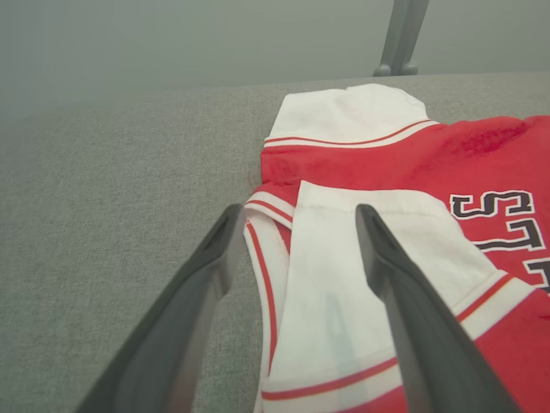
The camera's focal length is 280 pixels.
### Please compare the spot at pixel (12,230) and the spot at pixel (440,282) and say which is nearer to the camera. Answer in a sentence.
Looking at the spot at pixel (12,230) and the spot at pixel (440,282), what sits nearer the lens is the spot at pixel (440,282).

